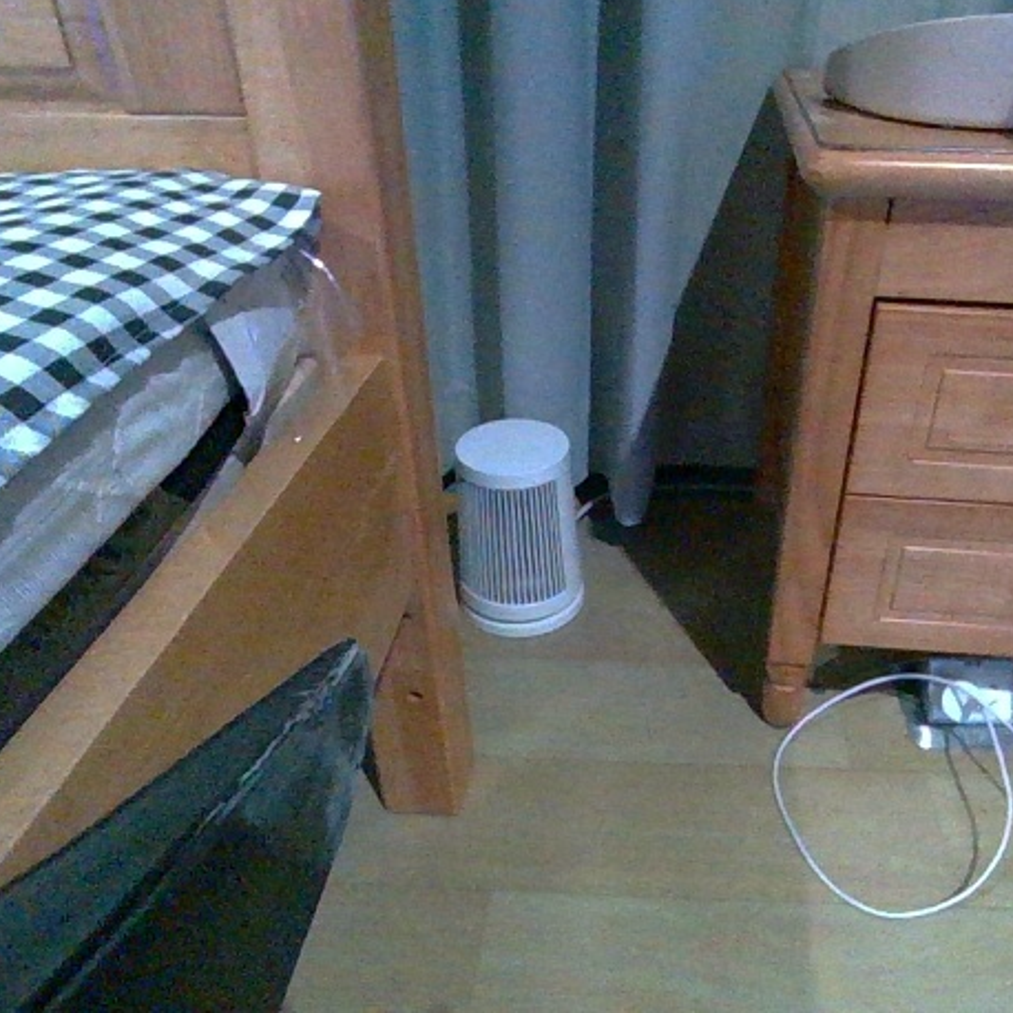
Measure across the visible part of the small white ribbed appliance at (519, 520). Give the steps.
Real size ≈ 22.6 cm
Edge pixels: (516, 418), (523, 635)
Apparent size = sqrt((523 - 516)^2 + (635 - 418)^2) = 217 px
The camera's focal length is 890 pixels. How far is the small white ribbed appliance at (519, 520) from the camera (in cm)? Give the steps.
Distance = focal length * real size / apparent size = 890 * 22.6 / 217 = 92.7 cm
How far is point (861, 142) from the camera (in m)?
0.538
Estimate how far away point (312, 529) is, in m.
0.396
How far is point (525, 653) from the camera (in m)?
0.917
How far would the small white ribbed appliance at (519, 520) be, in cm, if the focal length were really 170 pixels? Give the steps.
Distance = focal length * real size / apparent size = 170 * 22.6 / 217 = 17.7 cm
